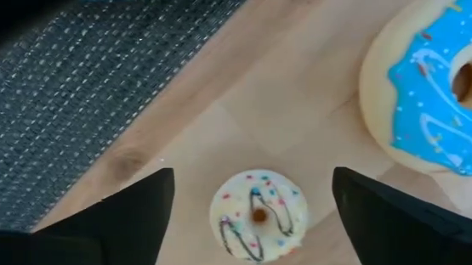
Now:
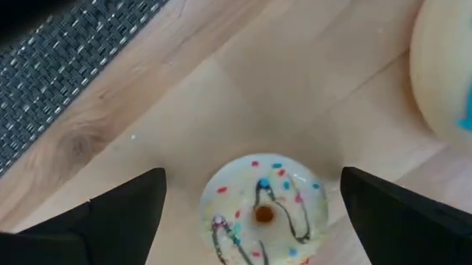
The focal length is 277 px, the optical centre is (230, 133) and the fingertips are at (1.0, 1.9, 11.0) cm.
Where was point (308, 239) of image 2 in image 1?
[291, 232]
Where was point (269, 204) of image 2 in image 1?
[262, 207]
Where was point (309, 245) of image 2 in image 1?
[293, 238]
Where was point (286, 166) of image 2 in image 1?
[271, 178]
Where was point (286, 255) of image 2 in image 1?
[276, 245]
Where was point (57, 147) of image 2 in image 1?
[108, 168]
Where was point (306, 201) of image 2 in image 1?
[287, 204]
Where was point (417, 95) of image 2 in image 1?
[366, 125]
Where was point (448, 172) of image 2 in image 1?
[405, 181]
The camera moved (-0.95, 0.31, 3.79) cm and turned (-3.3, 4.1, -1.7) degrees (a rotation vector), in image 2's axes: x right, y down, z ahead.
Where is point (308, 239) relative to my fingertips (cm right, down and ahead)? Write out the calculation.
In image 1: (291, 232)
Lens distortion: small
Corrected for the turn = (291, 232) rotated by (3.3, -4.1, 1.7) degrees = (267, 215)
Shift in x = 267 - 308 = -41 px
Pixels from centre = 267 - 230 = 37 px
Depth = (focal length × move right - pixels from centre × move ahead) / shift = (277 × (-0.95) - 37 × 3.79) / (-41) = (-263.15 - 140.23) / (-41) = -403.38 / (-41) = 9.8 cm
Right of the camera = (x - centre x) × depth / focal length = (308 - 230) × 9.8 / 277 = 2.8 cm
Down from the camera = (y - centre y) × depth / focal length = (239 - 133) × 9.8 / 277 = 3.8 cm
Offset = (right, down, depth) - fingertips = (2.8, 3.8, 9.8) - (1.0, 1.9, 11.0) = (1.8, 1.9, -1.2) cm
If I closed now, would that point be between the fingertips? maybe
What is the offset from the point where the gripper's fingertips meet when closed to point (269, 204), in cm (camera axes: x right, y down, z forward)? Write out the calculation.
In image 1: (262, 207)
Lens distortion: small
Corrected for the turn = (262, 207) rotated by (3.3, -4.1, 1.7) degrees = (240, 190)
Shift in x = 240 - 269 = -29 px
Pixels from centre = 240 - 230 = 10 px
Depth = (focal length × move right - pixels from centre × move ahead) / shift = (277 × (-0.95) - 10 × 3.79) / (-29) = (-263.15 - 37.9) / (-29) = -301.05 / (-29) = 10.4 cm
Right of the camera = (x - centre x) × depth / focal length = (269 - 230) × 10.4 / 277 = 1.5 cm
Down from the camera = (y - centre y) × depth / focal length = (204 - 133) × 10.4 / 277 = 2.7 cm
Offset = (right, down, depth) - fingertips = (1.5, 2.7, 10.4) - (1.0, 1.9, 11.0) = (0.5, 0.8, -0.6) cm
If I closed now, would that point be between the fingertips? yes
